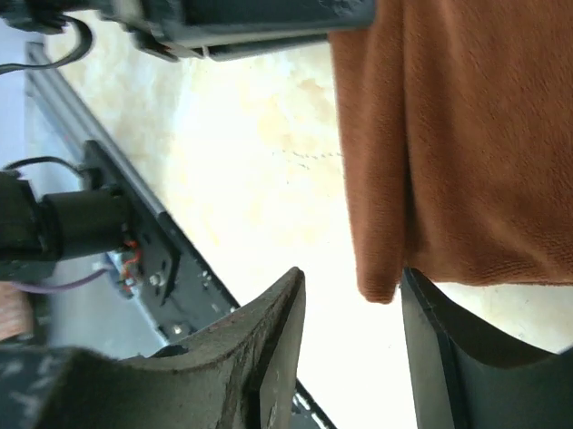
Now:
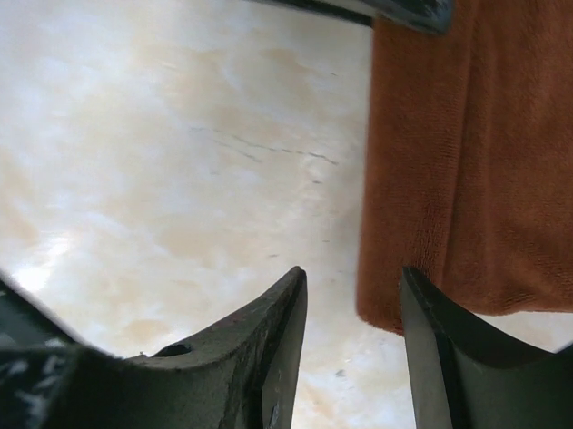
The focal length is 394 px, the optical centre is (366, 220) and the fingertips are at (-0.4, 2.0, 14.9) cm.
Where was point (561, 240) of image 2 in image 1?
[546, 195]
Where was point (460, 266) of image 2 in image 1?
[431, 233]
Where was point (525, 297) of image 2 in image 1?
[510, 265]
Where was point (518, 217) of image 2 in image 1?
[492, 176]
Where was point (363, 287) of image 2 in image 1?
[359, 269]
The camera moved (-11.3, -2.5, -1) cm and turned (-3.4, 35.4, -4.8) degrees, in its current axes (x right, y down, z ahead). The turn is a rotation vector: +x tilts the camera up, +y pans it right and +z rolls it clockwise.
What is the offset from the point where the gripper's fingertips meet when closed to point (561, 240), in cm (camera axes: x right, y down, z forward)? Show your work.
Same point in image 1: (546, 195)
Lens distortion: small
Without the rotation = (546, 195) rotated by (3.4, -35.4, 4.8) degrees = (293, 178)
Shift in x = 293 − 561 = -268 px
Pixels from centre = 293 − 366 = -73 px
Depth = (focal length × move right − pixels from centre × move ahead) / shift = (394 × (-11.3) − (-73) × (-1)) / (-268) = (-4452.2 − 73) / (-268) = -4525.2 / (-268) = 16.9 cm
Right of the camera = (x − centre x) × depth / focal length = (561 − 366) × 16.9 / 394 = 8.4 cm
Down from the camera = (y − centre y) × depth / focal length = (240 − 220) × 16.9 / 394 = 0.9 cm
Offset = (right, down, depth) − fingertips = (8.4, 0.9, 16.9) − (-0.4, 2.0, 14.9) = (8.8, -1.1, 2.0) cm
Would closing now pinch that exact spot? no
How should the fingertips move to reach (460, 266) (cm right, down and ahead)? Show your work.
Same point in image 1: (431, 233)
Lens distortion: small
Without the rotation = (431, 233) rotated by (3.4, -35.4, 4.8) degrees = (173, 204)
Shift in x = 173 − 460 = -287 px
Pixels from centre = 173 − 366 = -193 px
Depth = (focal length × move right − pixels from centre × move ahead) / shift = (394 × (-11.3) − (-193) × (-1)) / (-287) = (-4452.2 − 193) / (-287) = -4645.2 / (-287) = 16.2 cm
Right of the camera = (x − centre x) × depth / focal length = (460 − 366) × 16.2 / 394 = 3.9 cm
Down from the camera = (y − centre y) × depth / focal length = (266 − 220) × 16.2 / 394 = 1.9 cm
Offset = (right, down, depth) − fingertips = (3.9, 1.9, 16.2) − (-0.4, 2.0, 14.9) = (4.3, -0.1, 1.3) cm
Would closing now pinch that exact spot? maybe
